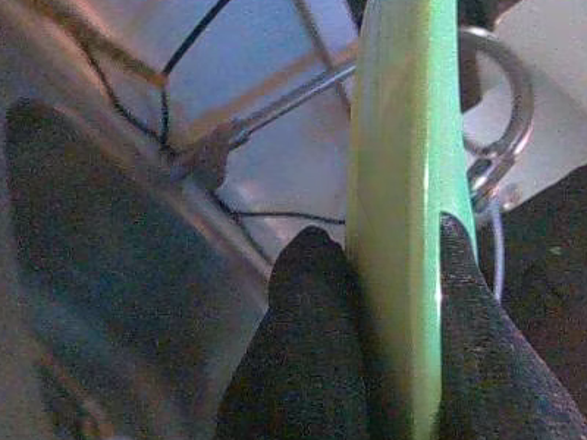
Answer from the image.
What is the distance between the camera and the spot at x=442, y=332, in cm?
Around 7 centimeters
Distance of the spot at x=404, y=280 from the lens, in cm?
Around 7 centimeters
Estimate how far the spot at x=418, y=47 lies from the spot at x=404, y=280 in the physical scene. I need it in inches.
Around 1 inch
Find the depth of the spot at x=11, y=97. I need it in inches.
Around 14 inches
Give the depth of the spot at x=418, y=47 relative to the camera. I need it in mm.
Around 72 millimeters
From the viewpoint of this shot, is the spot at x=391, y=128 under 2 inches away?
No
